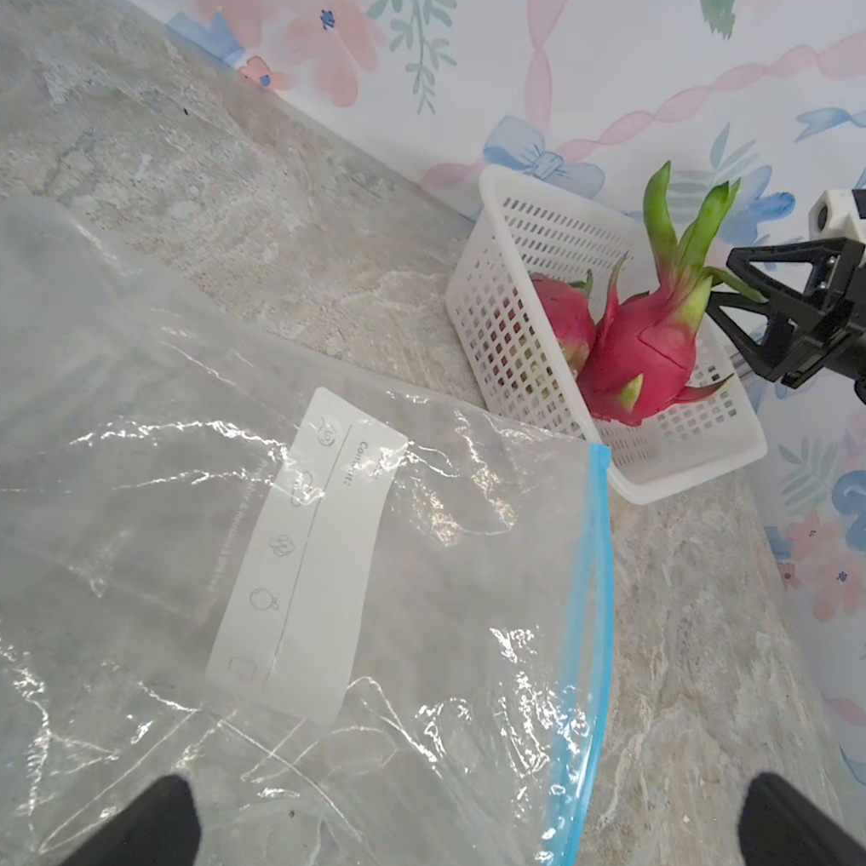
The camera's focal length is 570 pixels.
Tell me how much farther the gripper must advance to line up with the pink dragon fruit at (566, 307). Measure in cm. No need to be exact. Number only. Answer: 40
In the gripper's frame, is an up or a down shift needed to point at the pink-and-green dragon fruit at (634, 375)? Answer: down
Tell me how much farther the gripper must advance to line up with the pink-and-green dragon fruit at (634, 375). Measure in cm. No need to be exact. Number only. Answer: 37
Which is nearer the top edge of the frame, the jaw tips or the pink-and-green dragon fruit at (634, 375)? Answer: the pink-and-green dragon fruit at (634, 375)
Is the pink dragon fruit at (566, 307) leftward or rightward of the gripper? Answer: right
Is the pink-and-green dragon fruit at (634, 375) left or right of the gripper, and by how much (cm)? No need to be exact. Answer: right 13
